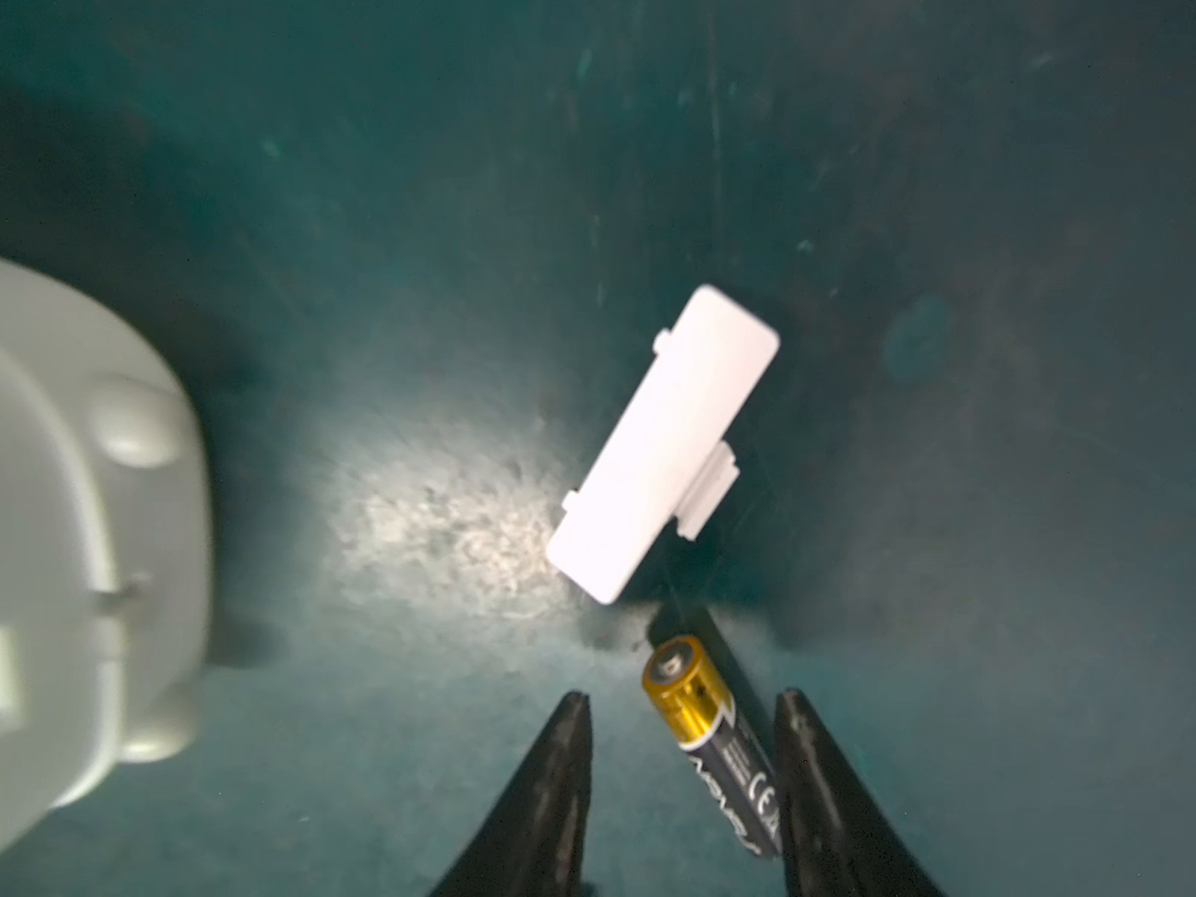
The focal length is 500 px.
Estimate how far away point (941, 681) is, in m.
0.116
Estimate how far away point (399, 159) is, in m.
0.084
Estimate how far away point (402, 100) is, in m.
0.082
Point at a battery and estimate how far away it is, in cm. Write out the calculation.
Location: (684, 686)
Edges: (693, 766), (750, 730)
Span in pixels = √((750 - 693)² + (766 - 730)²) = 67 px
True span ≈ 1.3 cm
Depth = focal length × true span / span in pixels = 500 × 1.3 / 67 = 9.7 cm
